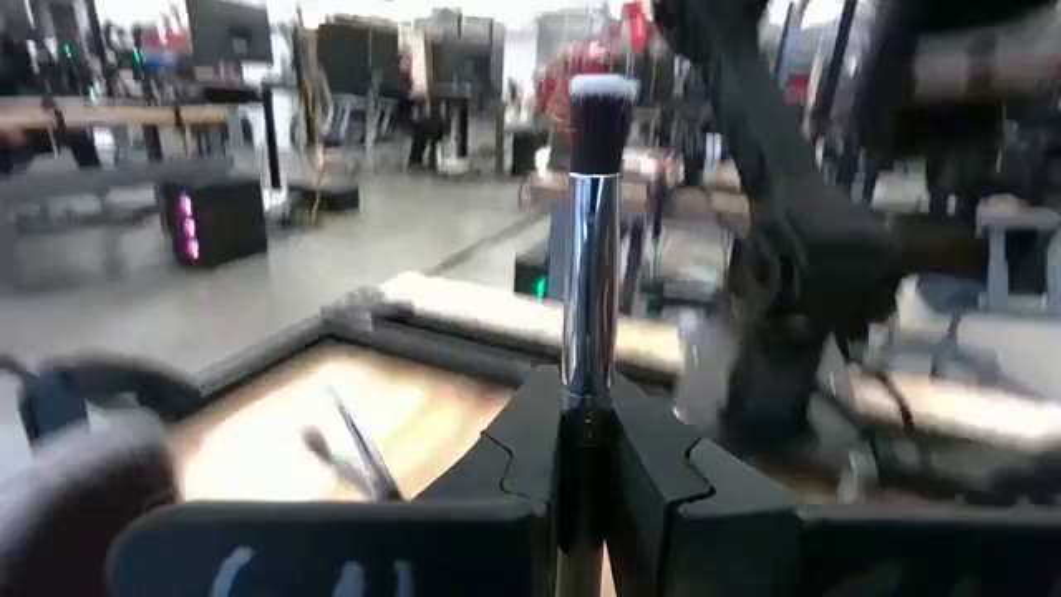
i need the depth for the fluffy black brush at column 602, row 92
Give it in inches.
Around 2.8 inches
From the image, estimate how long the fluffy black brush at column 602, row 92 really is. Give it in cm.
Around 1.3 centimeters
